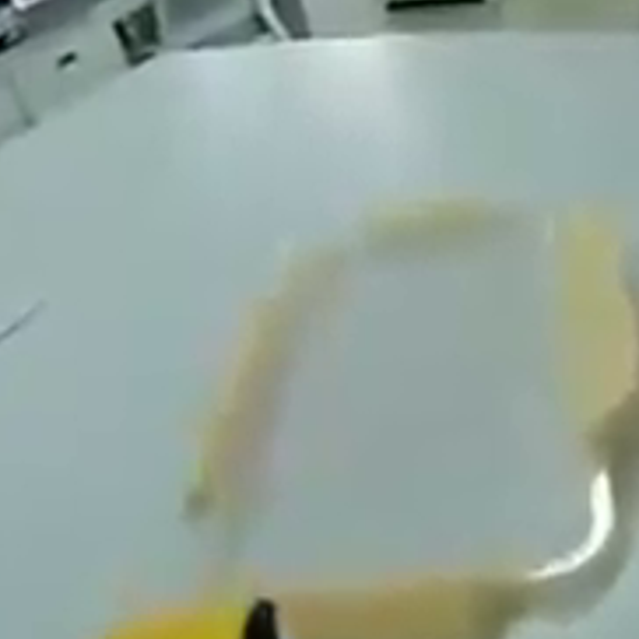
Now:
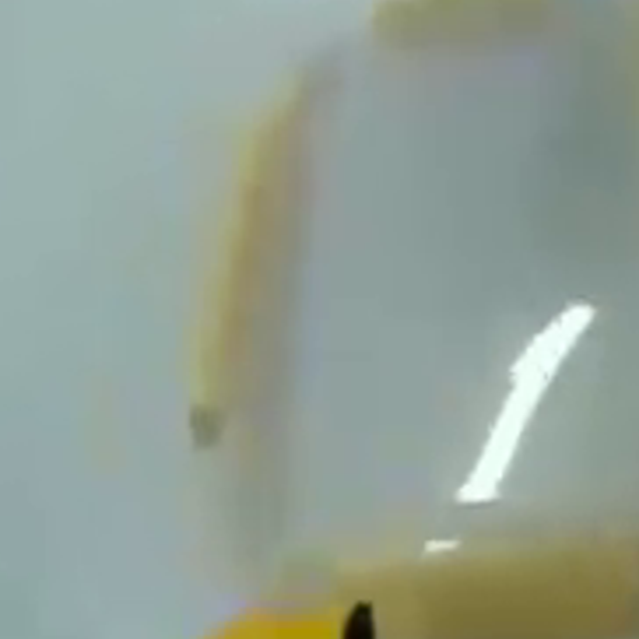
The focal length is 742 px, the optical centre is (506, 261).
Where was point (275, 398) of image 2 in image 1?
[246, 489]
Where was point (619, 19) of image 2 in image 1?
[546, 233]
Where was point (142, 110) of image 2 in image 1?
[176, 285]
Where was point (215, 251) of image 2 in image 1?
[219, 390]
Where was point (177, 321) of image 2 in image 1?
[183, 435]
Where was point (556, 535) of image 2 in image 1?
[425, 584]
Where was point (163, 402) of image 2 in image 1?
[164, 488]
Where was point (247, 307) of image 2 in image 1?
[236, 429]
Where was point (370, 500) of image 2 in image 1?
[301, 557]
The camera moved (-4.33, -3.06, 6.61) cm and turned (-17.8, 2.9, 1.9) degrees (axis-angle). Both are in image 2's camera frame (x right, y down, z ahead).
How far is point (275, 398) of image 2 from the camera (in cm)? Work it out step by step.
In image 1: (246, 489)
Lens distortion: too large to triangulate
Depth by eye ≈ 19.3 cm
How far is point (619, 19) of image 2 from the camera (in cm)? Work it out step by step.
In image 1: (546, 233)
Lens distortion: too large to triangulate
Depth by eye ≈ 26.8 cm
